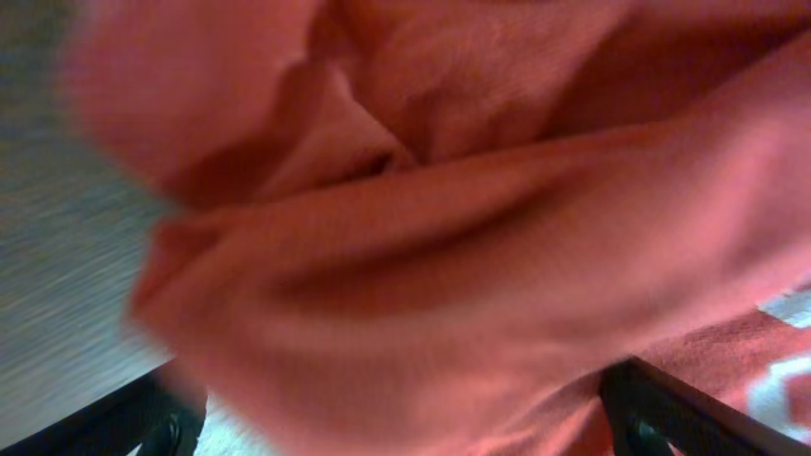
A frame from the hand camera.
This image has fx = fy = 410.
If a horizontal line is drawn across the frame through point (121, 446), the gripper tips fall above it.
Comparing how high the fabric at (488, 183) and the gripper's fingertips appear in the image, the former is higher.
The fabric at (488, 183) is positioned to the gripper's right.
